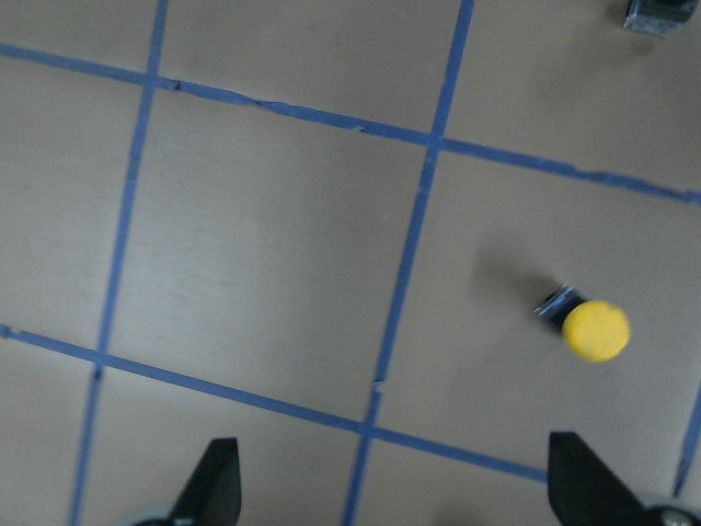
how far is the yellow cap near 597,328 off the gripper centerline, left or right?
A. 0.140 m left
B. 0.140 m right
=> B
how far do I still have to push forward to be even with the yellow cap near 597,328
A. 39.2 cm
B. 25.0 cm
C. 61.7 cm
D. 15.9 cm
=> D
